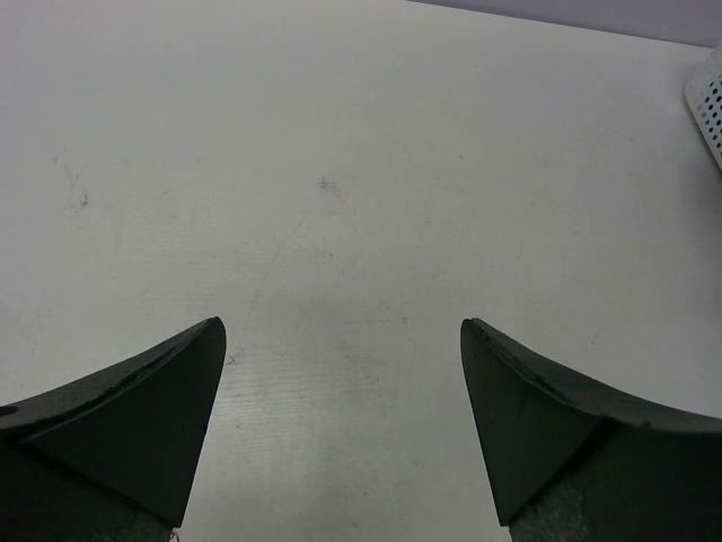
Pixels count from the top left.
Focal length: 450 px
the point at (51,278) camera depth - 0.312 meters
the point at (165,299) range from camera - 0.324 meters
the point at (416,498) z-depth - 0.311 meters
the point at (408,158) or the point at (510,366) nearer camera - the point at (510,366)
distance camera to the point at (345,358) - 0.338 meters
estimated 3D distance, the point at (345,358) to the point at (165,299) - 0.140 meters
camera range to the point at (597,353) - 0.389 meters
